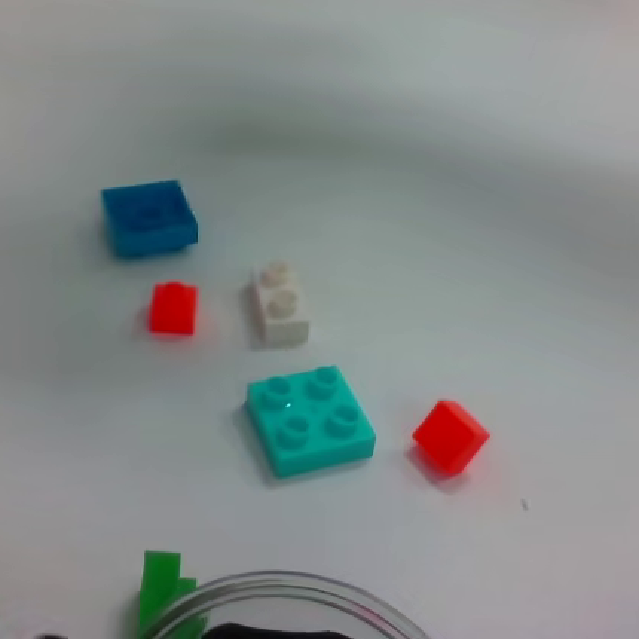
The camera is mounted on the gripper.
> Tell me whether the small white block near (283, 308) is left or right of the bright red block near (451, 437) in the image.
left
> Do you think the small white block near (283, 308) is too wide for the gripper fingers if they open to 2.9 cm?
nope
> In this gripper camera view, is the bright red block near (451, 437) narrow enough to fit between fingers that open to 3 cm?
yep
> Which direction in the image, down or up, should the small white block near (283, 308) be moved toward the bright red block near (451, 437)?
down
